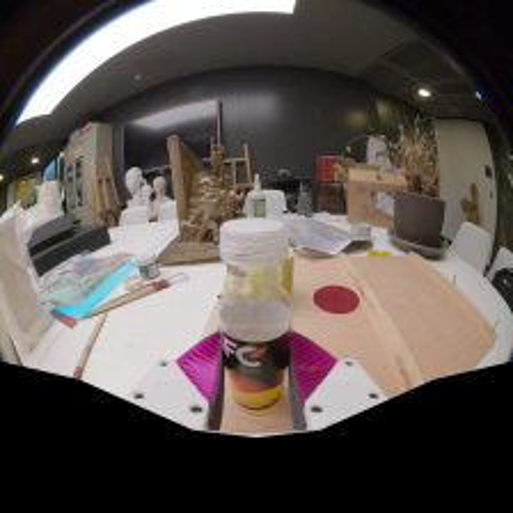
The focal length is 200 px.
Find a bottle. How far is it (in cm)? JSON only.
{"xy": [255, 312], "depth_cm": 9.7}
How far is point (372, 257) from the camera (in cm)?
51.8
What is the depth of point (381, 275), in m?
0.413
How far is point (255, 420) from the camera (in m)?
0.153
